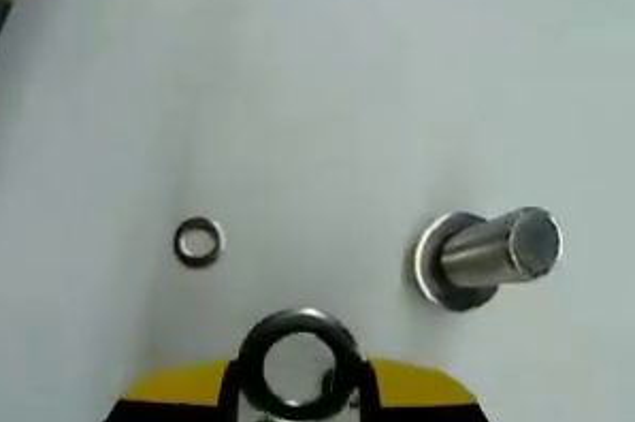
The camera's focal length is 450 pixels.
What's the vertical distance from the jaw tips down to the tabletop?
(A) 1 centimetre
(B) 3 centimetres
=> (B) 3 centimetres
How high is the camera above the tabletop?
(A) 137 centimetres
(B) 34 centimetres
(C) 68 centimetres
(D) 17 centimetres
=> (D) 17 centimetres
